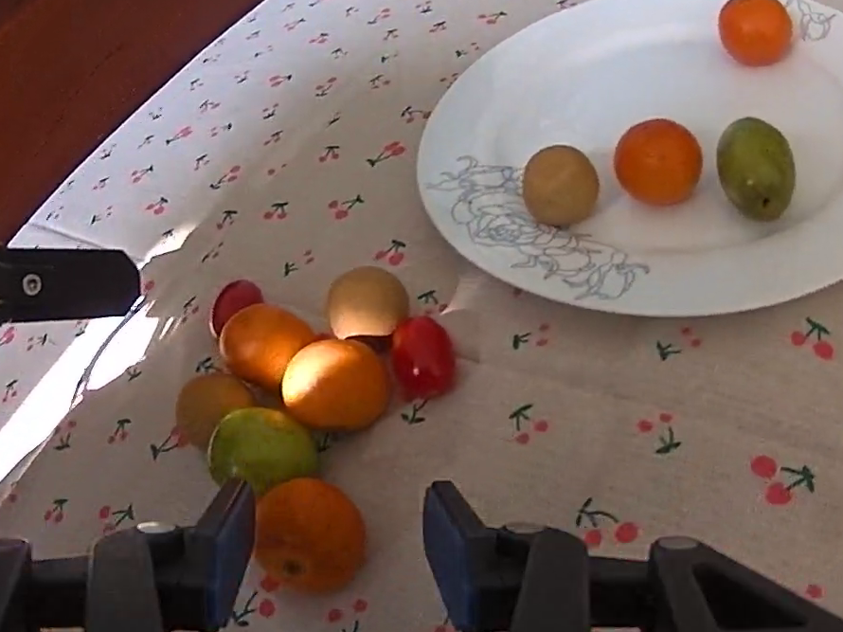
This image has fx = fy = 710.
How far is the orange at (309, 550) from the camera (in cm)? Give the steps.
True size ≈ 3.1 cm
Edge pixels: (308, 591), (313, 477)
Size in pixels = sqrt((313 - 308)^2 + (591 - 477)^2) = 114 px
Distance from the camera = focal length * true size / size in pixels = 710 * 3.1 / 114 = 19.3 cm
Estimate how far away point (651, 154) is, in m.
0.205
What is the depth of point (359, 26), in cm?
41.4
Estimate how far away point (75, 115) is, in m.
0.441
